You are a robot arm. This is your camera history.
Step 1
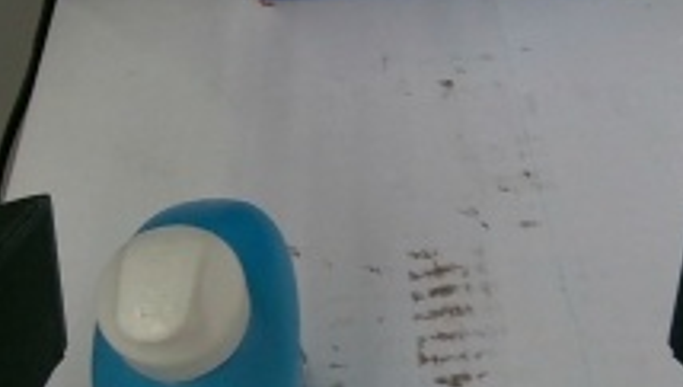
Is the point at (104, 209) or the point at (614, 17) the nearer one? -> point at (104, 209)
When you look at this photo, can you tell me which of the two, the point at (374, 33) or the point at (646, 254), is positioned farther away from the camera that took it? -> point at (374, 33)
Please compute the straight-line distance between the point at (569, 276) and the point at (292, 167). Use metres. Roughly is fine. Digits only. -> 0.16
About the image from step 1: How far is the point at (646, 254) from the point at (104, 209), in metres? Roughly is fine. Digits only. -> 0.29
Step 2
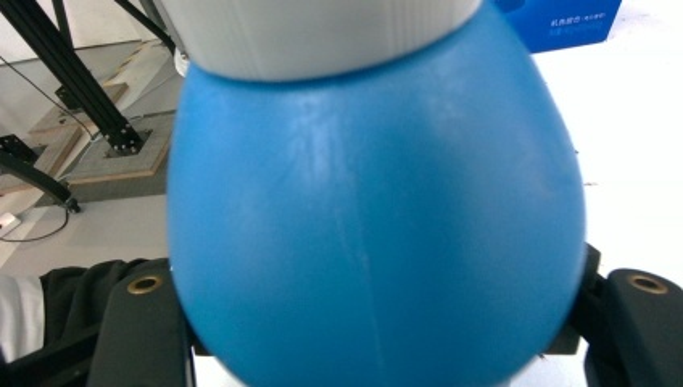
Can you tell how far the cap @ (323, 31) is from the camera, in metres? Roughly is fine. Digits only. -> 0.04
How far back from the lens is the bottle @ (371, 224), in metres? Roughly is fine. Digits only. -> 0.05
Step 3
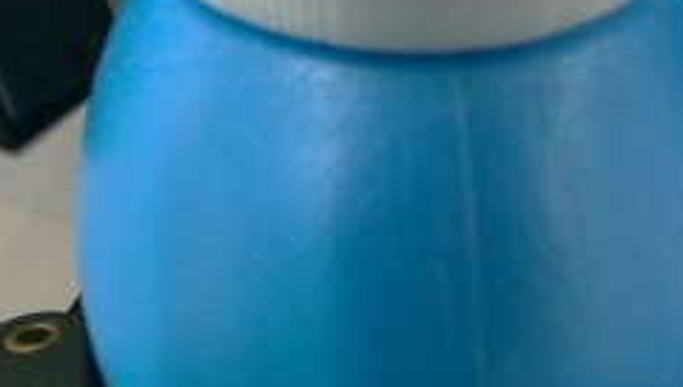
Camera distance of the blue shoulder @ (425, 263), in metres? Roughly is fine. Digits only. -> 0.05
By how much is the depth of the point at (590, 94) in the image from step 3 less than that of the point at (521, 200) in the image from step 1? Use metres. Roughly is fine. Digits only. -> 0.33
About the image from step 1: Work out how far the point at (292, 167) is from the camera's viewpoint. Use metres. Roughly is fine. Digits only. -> 0.39
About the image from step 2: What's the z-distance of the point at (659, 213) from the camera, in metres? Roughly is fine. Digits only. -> 0.20
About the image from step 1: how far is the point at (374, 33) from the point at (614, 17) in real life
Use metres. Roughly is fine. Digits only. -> 0.15
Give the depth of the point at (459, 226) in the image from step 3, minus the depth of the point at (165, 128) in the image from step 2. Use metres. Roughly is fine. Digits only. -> -1.53
